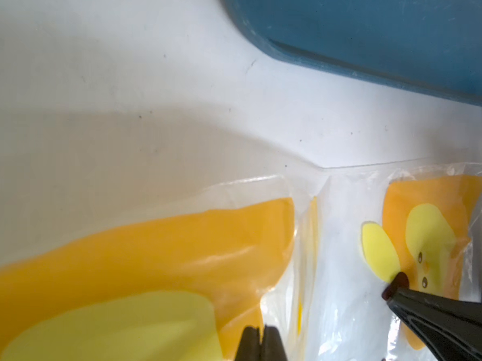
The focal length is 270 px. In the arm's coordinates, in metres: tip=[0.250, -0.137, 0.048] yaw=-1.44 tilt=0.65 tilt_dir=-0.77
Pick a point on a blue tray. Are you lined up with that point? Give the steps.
Blue tray: at (425, 19)
Spot straight below the gripper: (244, 320)
Gap right in the picture ≈ 0.123 m
Gap up in the picture ≈ 0.137 m
Picture right, in the arm's axes = (cos(yaw), sin(yaw)) = (cos(-1.44), sin(-1.44)) = (0.130, -0.991)
Picture up, in the arm's axes = (-sin(yaw), cos(yaw)) = (0.991, 0.130)
Move = gap right × picture right + gap up × picture up = 0.123 × (0.130, -0.991) + 0.137 × (0.991, 0.130) = (0.152, -0.104) m
Target = tip + move = (0.250, -0.137) + (0.152, -0.104) = (0.402, -0.241) m
Length of the move = √(0.152² + (-0.104)²) = 0.184 m
Lined up (within 0.02 m)? 0.184 ≥ 0.02, so no
